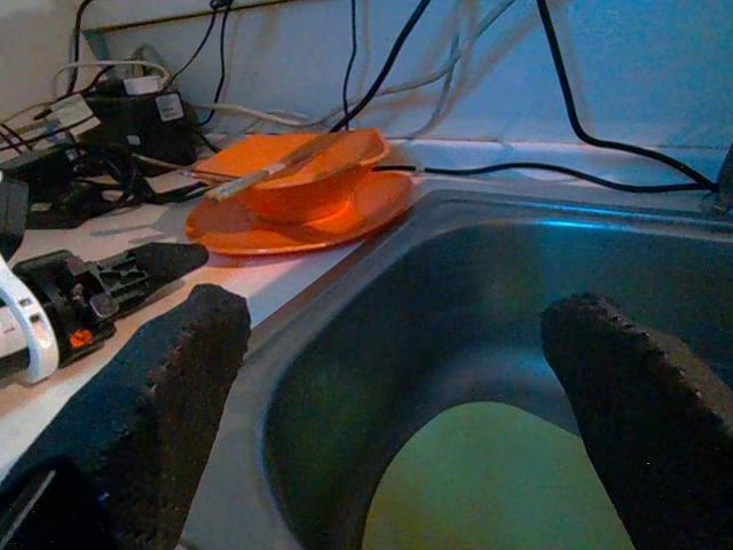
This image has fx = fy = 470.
Prompt: Report the depth value at the point at (472, 70).
[A] 46 centimetres [B] 16 centimetres [C] 32 centimetres [D] 23 centimetres
Response: A

Prompt: Which of the point at (404, 354) and the point at (447, 63) is at the front, depth-wise?
[A] the point at (447, 63) [B] the point at (404, 354)
Response: B

Prompt: Which of the point at (403, 226) and the point at (285, 369) is the camera farther from?
[A] the point at (403, 226) [B] the point at (285, 369)
Response: A

Prompt: Tell me which of the point at (654, 128) and the point at (151, 335) is more distant from the lens.
[A] the point at (654, 128) [B] the point at (151, 335)
Response: A

Prompt: I need the actual distance from the point at (654, 128) to the point at (447, 63), not the on-screen one.
[A] 20 centimetres [B] 10 centimetres
Response: A

Prompt: What distance separates the point at (404, 354) from the point at (151, 335)?
[A] 15 centimetres [B] 7 centimetres [C] 33 centimetres
Response: C

Prompt: How far would I have to move to get from the point at (285, 369) to the point at (472, 70) in a straight line?
[A] 36 centimetres [B] 21 centimetres
Response: A

